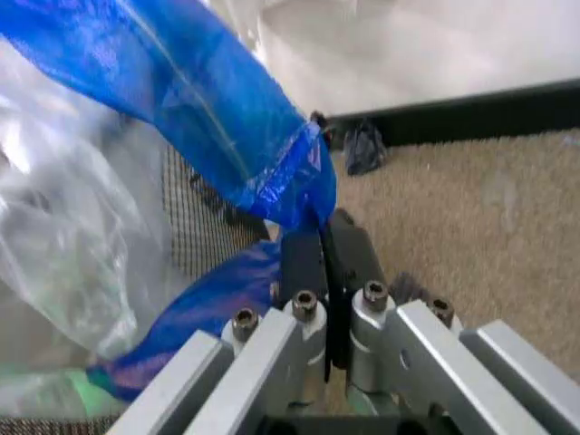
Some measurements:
Next: the point at column 443, row 100 or the point at column 572, row 331, which is closer to the camera?
A: the point at column 443, row 100
B: the point at column 572, row 331
=> B
Next: the point at column 459, row 55 or the point at column 551, row 314, which is closer to the camera?
A: the point at column 551, row 314
B: the point at column 459, row 55
=> A
Next: the point at column 571, row 56 or the point at column 511, row 120, which is closer to the camera?
A: the point at column 511, row 120
B: the point at column 571, row 56
=> B
Estimate depth: the point at column 459, row 192.
A: 37.1 cm
B: 67.9 cm
=> A
